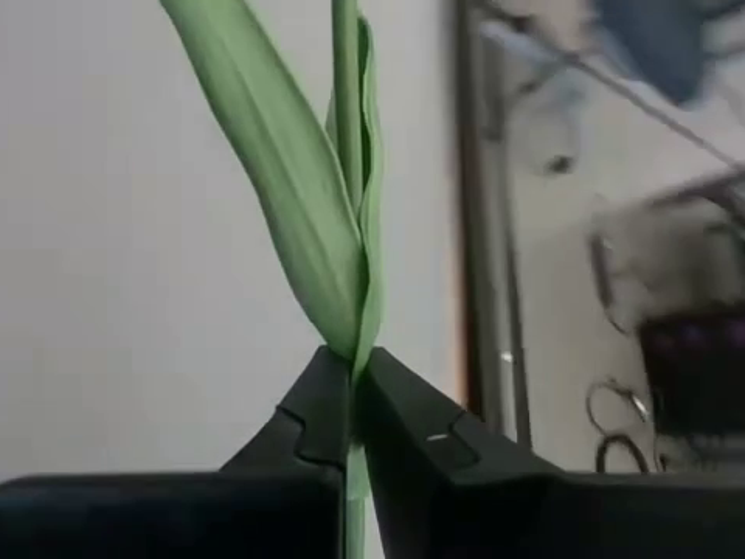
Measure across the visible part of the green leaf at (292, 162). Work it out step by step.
Actual size ~ 1.6 cm
Edge pixels: (251, 181), (329, 146)
Size in the image = sqrt((329 - 251)**2 + (181 - 146)**2) = 85 px
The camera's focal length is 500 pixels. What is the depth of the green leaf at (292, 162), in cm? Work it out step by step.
Distance = focal length * actual size / size in the image = 500 * 1.6 / 85 = 9.4 cm
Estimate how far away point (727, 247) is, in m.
2.313
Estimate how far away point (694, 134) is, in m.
2.752
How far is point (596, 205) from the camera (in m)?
2.095
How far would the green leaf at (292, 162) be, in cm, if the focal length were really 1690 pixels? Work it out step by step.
Distance = focal length * actual size / size in the image = 1690 * 1.6 / 85 = 31.8 cm
